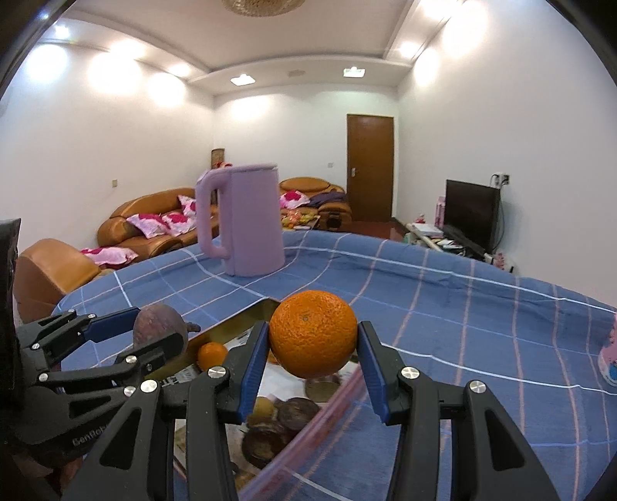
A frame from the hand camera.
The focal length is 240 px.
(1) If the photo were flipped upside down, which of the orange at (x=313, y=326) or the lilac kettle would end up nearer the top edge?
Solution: the orange
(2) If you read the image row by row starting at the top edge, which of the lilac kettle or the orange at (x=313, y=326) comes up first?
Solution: the lilac kettle
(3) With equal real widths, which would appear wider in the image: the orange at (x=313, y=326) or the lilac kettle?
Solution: the orange
